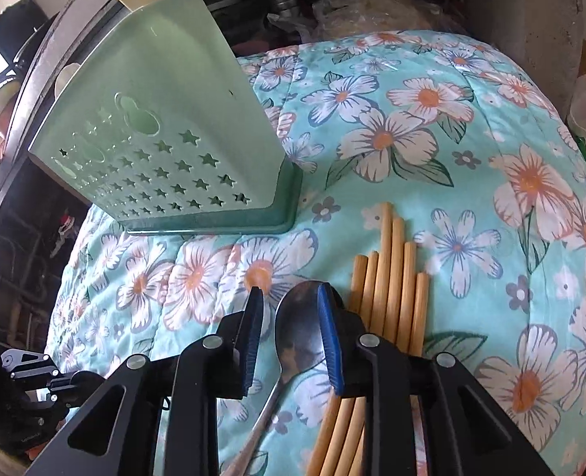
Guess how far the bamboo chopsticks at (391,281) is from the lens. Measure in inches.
Roughly 4.5 in from the viewpoint.

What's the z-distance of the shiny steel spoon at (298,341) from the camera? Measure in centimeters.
12.1 cm or so.

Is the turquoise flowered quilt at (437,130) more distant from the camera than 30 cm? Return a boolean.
false

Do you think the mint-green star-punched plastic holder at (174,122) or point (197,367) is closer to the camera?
The nearer one is point (197,367).

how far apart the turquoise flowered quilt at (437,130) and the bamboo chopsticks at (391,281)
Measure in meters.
The distance is about 0.107 m.

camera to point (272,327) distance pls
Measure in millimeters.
Close to 128 mm.

